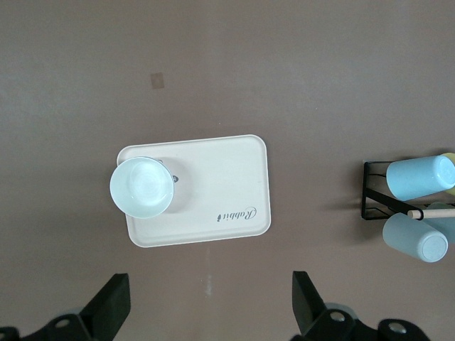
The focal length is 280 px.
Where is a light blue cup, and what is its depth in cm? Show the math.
Location: (419, 178)
Edge pixels: (418, 157), (424, 196)
Apparent size = √((424 - 418)² + (196 - 157)²) = 39 px
Actual size ≈ 6.7 cm
Distance = focal length × actual size / apparent size = 280 × 6.7 / 39 = 48.1 cm
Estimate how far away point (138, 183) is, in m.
0.560
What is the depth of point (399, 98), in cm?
57.9
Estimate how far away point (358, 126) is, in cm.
58.4
